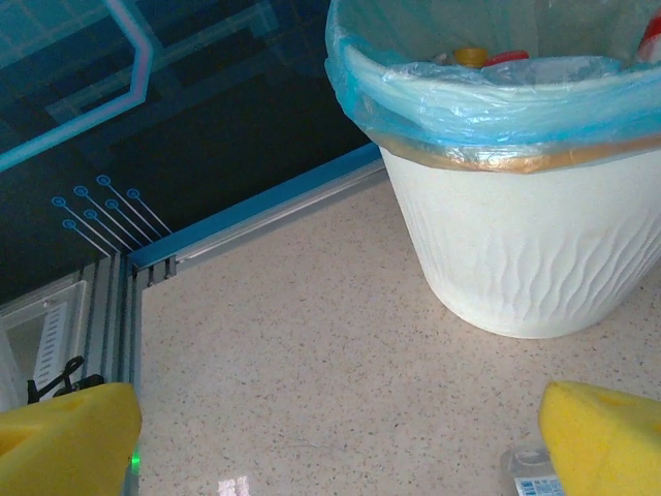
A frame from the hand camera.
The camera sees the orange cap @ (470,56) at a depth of thirty-six centimetres.
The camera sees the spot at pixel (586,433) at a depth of eight centimetres.
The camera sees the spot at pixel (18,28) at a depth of forty-two centimetres.
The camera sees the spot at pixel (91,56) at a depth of forty-five centimetres.
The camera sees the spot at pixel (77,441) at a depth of seven centimetres.
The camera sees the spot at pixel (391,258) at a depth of fifty centimetres.
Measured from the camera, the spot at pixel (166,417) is forty-six centimetres away.
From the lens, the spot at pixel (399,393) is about forty centimetres away.
